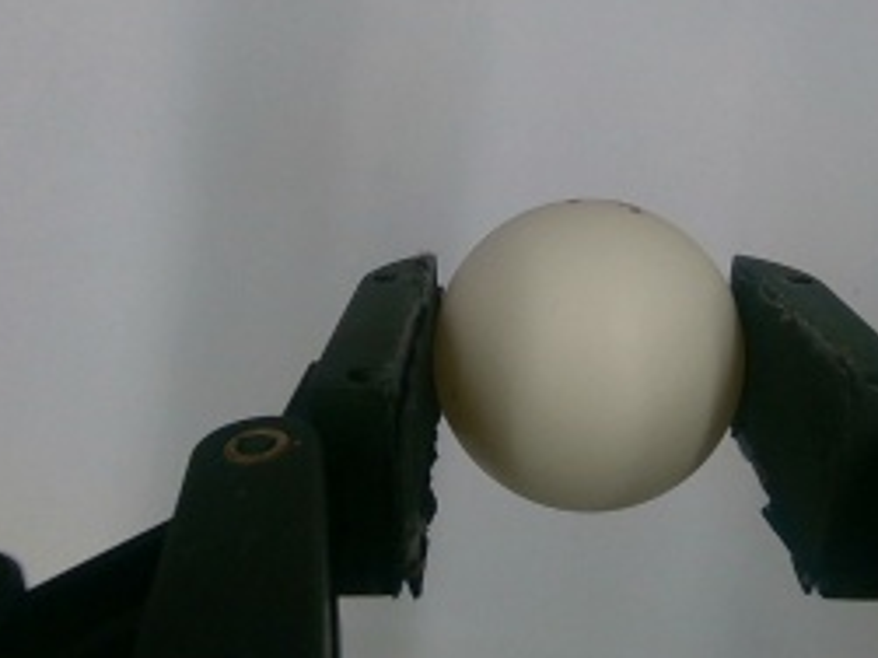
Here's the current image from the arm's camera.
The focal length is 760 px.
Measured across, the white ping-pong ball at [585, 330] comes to 33 mm.
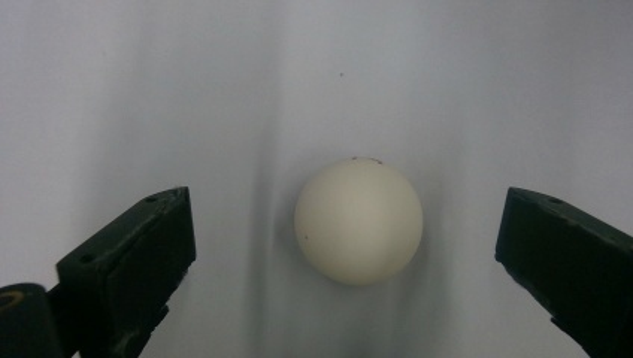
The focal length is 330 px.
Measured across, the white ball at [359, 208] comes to 38 mm.
